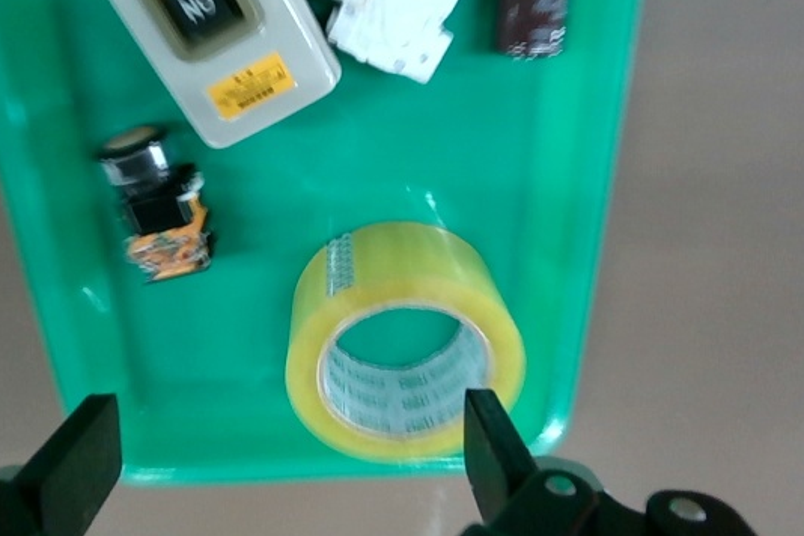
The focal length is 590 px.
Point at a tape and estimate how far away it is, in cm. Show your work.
Location: (384, 413)
Edges: (405, 223), (405, 459)
Size in pixels = 459 - 223 = 236 px
Actual size ≈ 11.9 cm
Depth = focal length * actual size / size in pixels = 590 * 11.9 / 236 = 29.8 cm
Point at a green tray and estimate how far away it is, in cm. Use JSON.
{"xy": [512, 164], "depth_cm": 27.9}
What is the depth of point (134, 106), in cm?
26.4
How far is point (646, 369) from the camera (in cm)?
33.2
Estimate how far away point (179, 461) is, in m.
0.322
